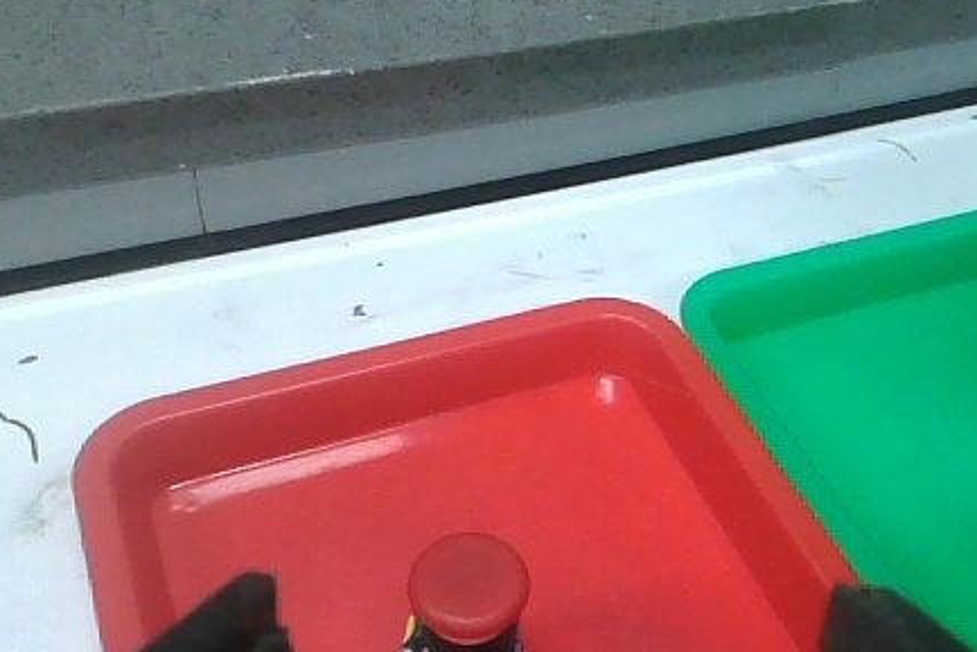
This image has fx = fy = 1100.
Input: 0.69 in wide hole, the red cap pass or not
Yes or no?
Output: no
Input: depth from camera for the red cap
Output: 13.7 in or so.
